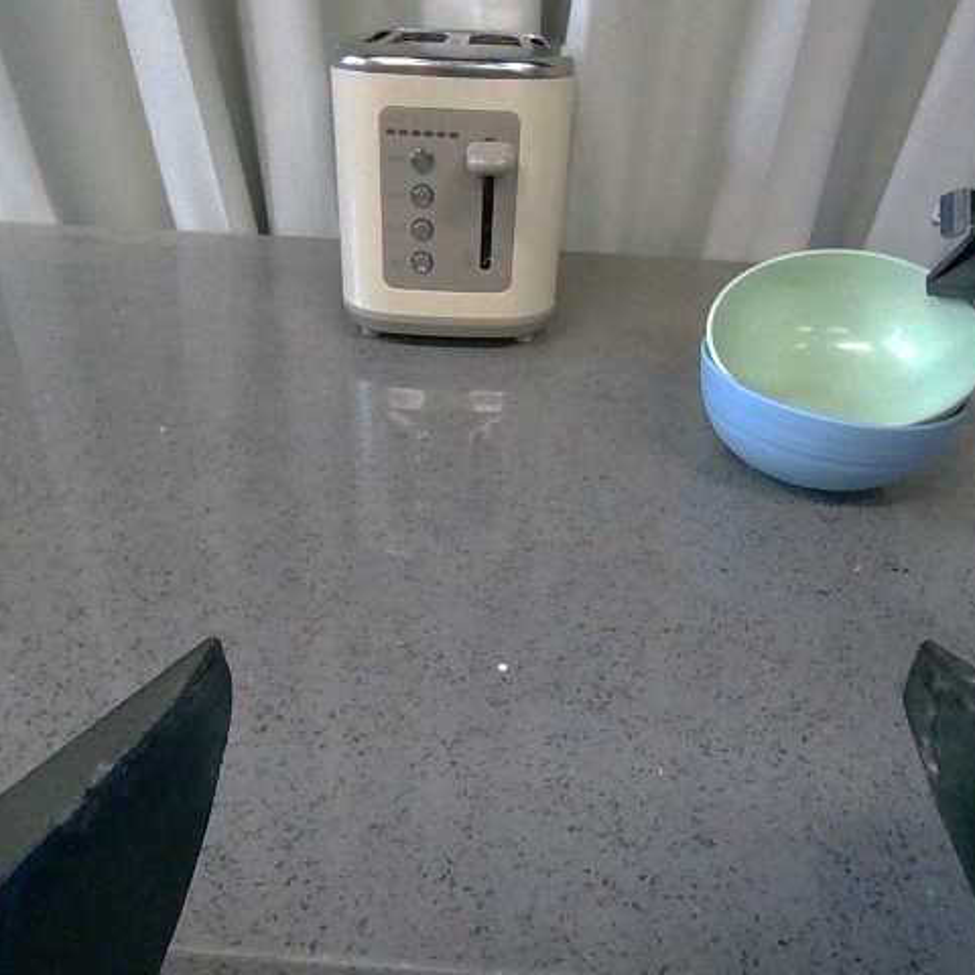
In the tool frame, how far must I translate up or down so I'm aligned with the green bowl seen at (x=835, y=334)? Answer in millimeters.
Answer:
You'd move 76mm down.
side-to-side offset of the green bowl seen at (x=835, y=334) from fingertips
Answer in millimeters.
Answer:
It comes to 188mm to the right.
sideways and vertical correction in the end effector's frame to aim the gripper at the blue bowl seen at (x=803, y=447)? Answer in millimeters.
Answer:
Move the gripper 139mm to the right and 97mm down.
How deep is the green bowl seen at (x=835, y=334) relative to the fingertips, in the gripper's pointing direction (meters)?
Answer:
The green bowl seen at (x=835, y=334) is 0.359m ahead.
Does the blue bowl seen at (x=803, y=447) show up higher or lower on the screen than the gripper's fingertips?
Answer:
The blue bowl seen at (x=803, y=447) is higher in the frame.
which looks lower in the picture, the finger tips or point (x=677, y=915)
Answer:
Point (x=677, y=915) is lower in the picture.
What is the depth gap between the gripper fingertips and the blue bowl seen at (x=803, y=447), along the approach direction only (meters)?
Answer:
0.257m more.
